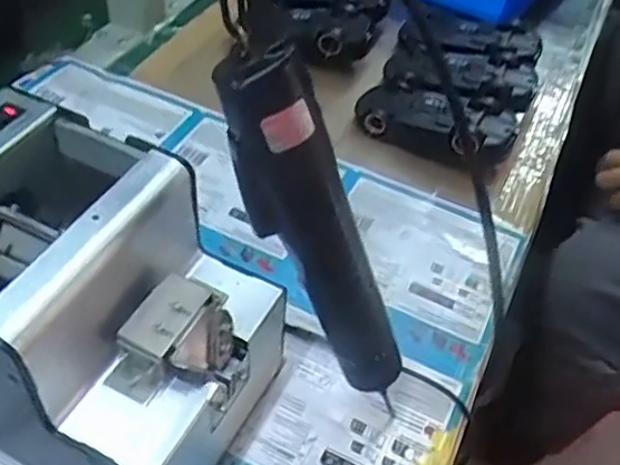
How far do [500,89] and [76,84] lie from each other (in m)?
0.377

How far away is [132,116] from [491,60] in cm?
32.7

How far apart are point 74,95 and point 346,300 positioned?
1.268 ft

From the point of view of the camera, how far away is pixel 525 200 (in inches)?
22.50

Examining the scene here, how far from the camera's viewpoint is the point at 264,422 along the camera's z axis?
0.416 metres

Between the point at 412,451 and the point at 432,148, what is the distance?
0.878ft

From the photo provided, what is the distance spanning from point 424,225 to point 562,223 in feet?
0.974

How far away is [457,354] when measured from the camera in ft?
1.512

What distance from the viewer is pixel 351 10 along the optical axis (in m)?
0.685

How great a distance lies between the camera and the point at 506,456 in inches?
46.10

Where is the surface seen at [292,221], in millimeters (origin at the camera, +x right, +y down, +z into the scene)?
(-8, -5, 321)

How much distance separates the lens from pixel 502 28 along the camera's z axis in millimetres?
672

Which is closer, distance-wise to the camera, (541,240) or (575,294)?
(575,294)

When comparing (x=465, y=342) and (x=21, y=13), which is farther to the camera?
(x=21, y=13)

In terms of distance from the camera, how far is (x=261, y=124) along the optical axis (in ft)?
0.924

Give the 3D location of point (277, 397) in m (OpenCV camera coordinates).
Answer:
(-0.020, 0.101, 0.429)

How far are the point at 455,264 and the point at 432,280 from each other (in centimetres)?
2.3

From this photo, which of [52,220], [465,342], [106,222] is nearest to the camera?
[106,222]

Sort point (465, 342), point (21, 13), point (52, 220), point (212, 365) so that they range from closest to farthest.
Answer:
point (212, 365) → point (52, 220) → point (465, 342) → point (21, 13)

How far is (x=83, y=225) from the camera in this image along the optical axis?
31.8 cm

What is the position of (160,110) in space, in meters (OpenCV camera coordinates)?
(-0.128, -0.104, 0.597)

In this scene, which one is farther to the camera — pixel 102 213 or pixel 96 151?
pixel 96 151

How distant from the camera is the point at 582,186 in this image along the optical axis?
2.502 feet
